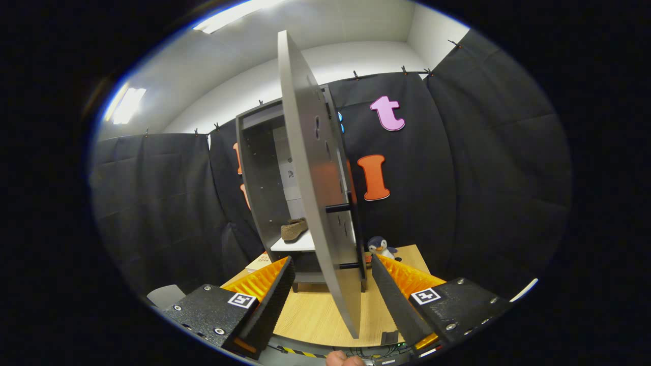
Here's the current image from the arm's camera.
| range to the point at column 374, row 102 | 88.8cm |
| range to the point at column 247, row 205 | 108.9cm |
| range to the point at column 289, row 227 | 60.6cm |
| range to the point at column 416, row 236 | 97.0cm |
| range to the point at column 383, row 97 | 86.7cm |
| range to the point at column 383, row 153 | 93.9cm |
